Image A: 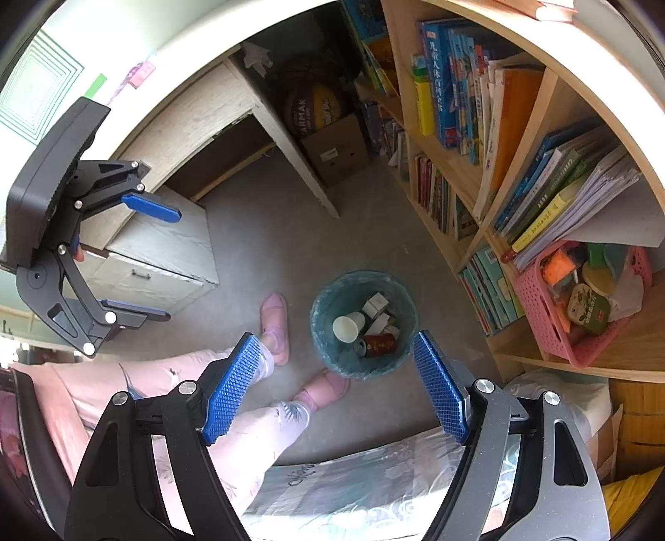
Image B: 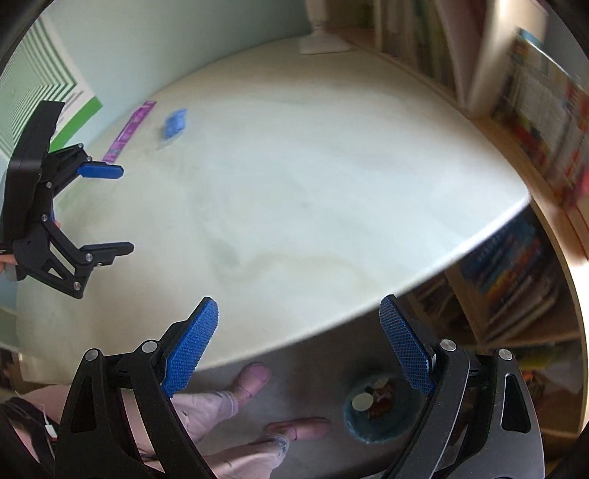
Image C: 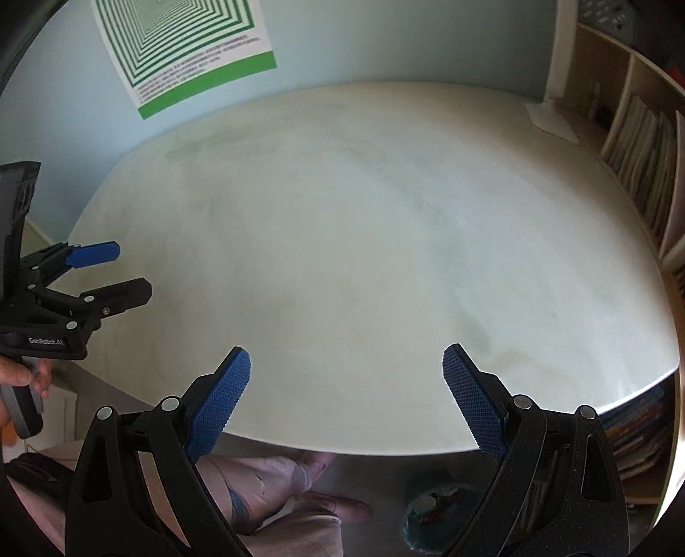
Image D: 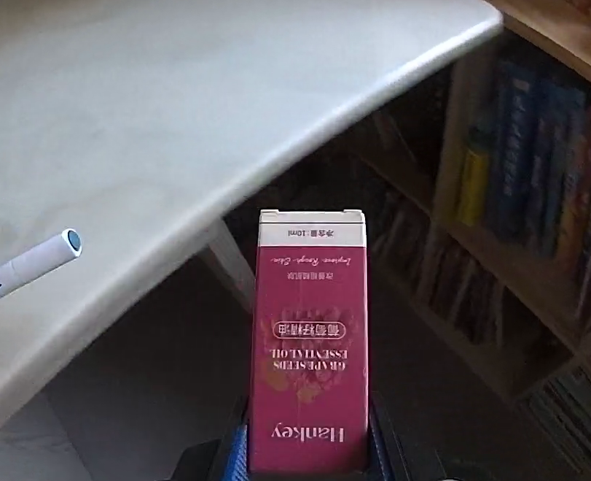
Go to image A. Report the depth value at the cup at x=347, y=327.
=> 668 millimeters.
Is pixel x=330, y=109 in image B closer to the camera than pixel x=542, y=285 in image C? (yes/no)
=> No.
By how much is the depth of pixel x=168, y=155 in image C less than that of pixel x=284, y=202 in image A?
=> 539 millimeters.
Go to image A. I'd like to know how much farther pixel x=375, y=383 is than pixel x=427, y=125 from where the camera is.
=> 300 millimeters.
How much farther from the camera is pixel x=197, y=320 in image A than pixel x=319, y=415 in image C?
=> 803 millimeters.
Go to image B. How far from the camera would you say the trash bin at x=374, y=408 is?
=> 597 millimeters.
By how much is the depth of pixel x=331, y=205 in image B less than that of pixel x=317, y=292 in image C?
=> 53 millimeters.
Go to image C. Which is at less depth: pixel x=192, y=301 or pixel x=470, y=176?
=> Pixel x=192, y=301.
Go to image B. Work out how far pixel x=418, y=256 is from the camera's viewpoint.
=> 176 millimeters.
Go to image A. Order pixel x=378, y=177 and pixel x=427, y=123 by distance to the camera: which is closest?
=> Pixel x=427, y=123.
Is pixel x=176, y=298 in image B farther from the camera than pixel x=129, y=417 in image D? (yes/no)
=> No.
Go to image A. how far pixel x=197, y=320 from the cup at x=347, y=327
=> 731 millimeters.
